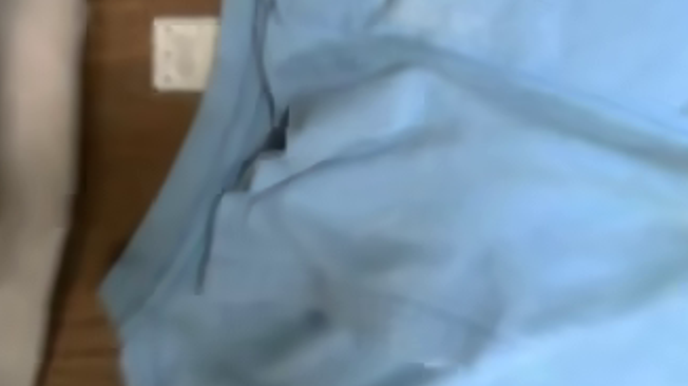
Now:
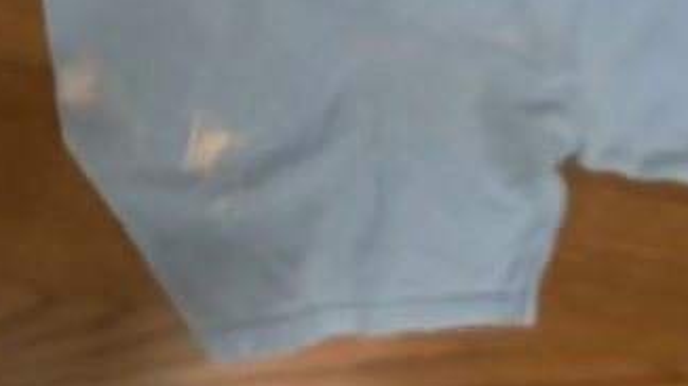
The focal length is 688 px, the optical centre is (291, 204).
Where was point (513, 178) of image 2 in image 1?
out of view
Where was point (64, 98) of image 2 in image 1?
out of view
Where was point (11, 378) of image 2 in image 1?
out of view
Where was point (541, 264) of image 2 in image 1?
out of view
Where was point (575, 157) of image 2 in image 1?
out of view
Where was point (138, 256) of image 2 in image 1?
out of view
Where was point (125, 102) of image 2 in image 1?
out of view
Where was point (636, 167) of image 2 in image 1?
out of view
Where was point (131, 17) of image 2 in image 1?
out of view
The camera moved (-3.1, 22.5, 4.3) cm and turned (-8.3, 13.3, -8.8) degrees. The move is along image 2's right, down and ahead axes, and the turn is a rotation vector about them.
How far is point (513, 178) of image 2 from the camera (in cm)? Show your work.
Same point in image 1: out of view, so can't triangulate
Estimated depth ≈ 28.9 cm
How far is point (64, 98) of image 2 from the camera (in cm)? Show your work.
Same point in image 1: out of view, so can't triangulate
Estimated depth ≈ 25.8 cm
